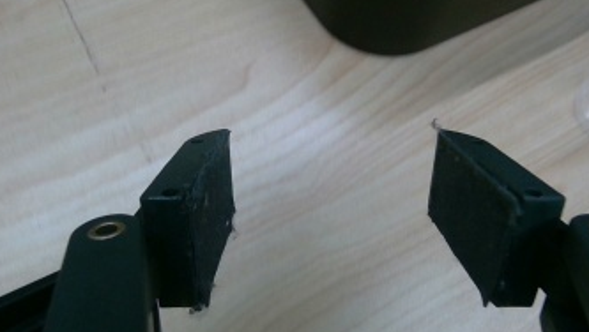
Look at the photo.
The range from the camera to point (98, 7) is 8.4in.
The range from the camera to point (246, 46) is 8.2in.
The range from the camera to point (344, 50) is 8.3in.
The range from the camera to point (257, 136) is 7.3in.
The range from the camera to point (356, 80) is 8.0in.
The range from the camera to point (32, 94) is 7.5in.
